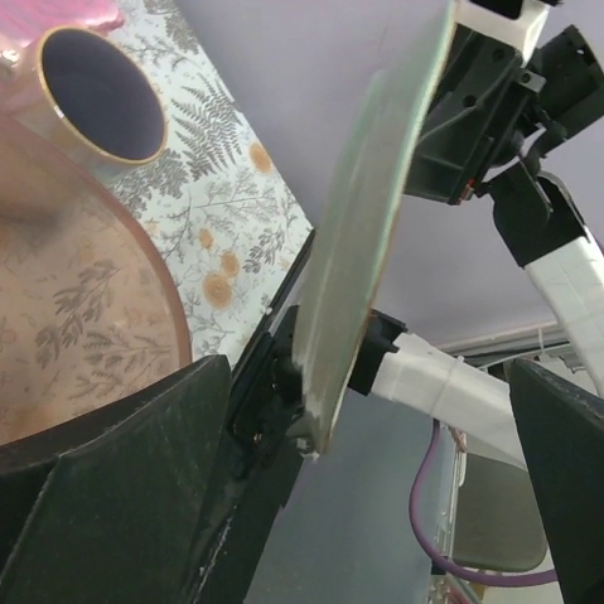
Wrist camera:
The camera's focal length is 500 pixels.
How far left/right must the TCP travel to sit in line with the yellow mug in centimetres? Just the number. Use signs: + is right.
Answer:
-20.2
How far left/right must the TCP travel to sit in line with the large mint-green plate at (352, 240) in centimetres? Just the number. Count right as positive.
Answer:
-0.5
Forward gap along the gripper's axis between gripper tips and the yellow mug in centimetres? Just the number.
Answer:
24.2
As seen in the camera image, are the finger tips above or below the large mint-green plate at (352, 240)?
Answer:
below
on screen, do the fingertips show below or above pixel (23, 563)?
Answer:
above
